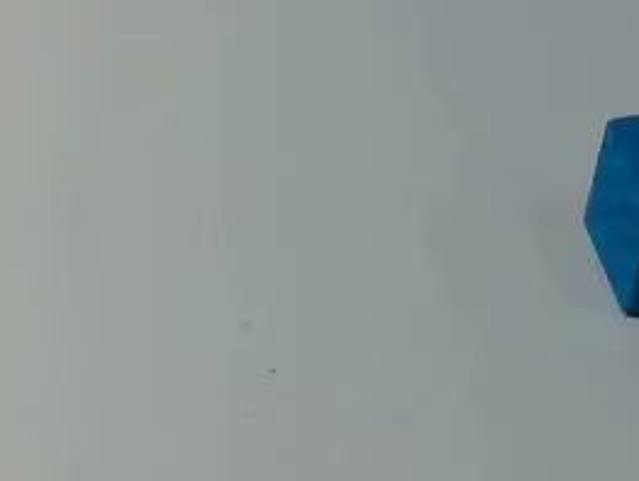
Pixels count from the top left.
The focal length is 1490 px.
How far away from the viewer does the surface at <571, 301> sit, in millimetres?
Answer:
536 mm
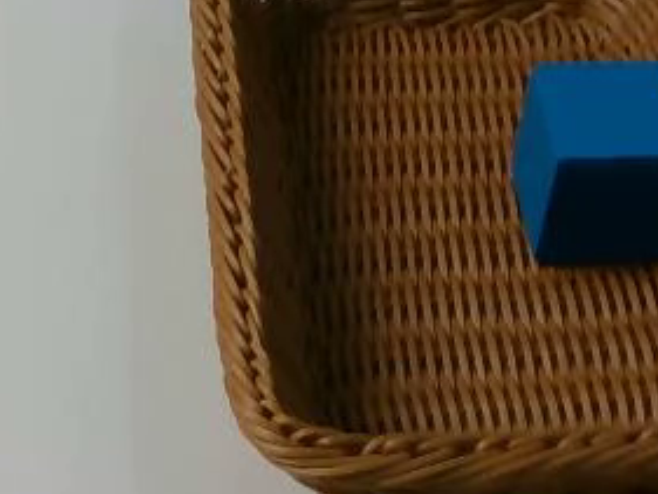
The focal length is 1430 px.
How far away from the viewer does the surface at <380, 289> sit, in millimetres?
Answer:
515 mm
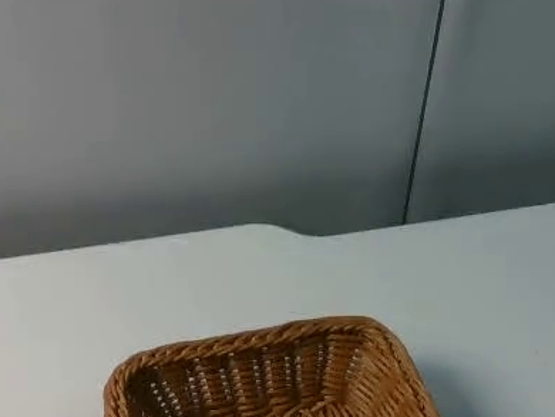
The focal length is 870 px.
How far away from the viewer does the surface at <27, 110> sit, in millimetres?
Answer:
696 mm
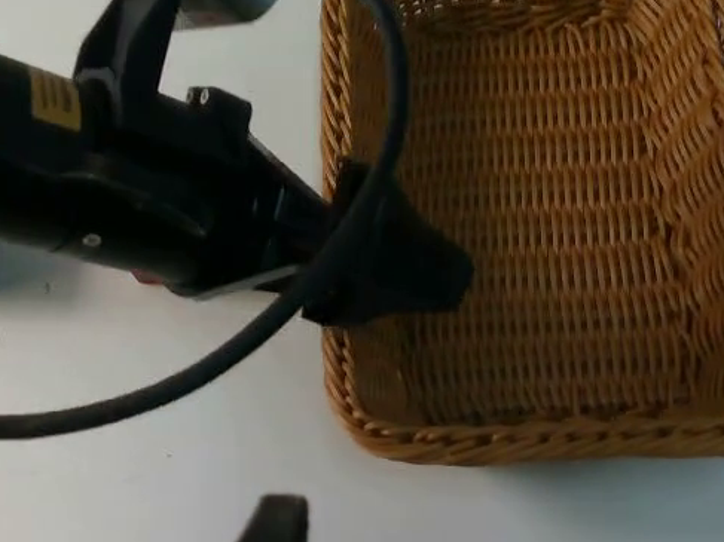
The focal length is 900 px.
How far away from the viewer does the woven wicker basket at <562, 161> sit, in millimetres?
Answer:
486 mm
